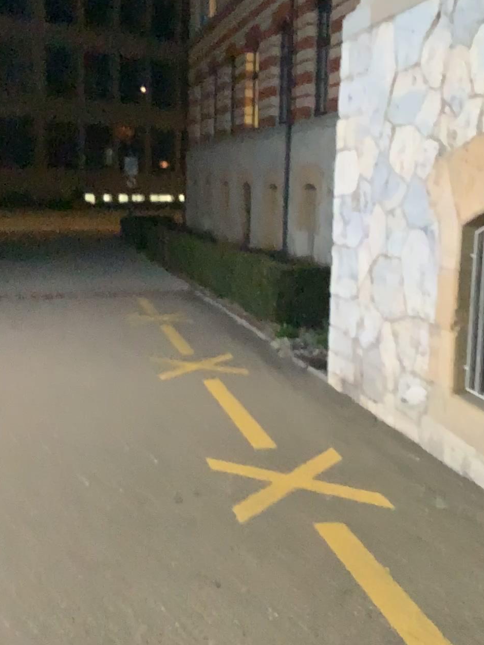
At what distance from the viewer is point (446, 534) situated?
12.5 ft

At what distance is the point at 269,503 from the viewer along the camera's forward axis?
4.21 metres

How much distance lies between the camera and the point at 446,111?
4.66 metres

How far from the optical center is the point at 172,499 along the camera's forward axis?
14.1 ft

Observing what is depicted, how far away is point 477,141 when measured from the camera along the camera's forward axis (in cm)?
436

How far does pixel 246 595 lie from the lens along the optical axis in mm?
3274

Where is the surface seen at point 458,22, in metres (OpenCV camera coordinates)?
(1.21, -1.67, 4.49)

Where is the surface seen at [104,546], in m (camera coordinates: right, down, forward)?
(-0.61, 0.99, 3.73)

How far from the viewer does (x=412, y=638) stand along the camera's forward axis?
9.55 feet

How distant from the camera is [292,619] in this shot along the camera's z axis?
3085mm

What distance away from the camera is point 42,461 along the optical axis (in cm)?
489

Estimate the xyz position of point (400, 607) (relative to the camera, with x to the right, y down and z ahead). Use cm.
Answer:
(59, 107, 313)
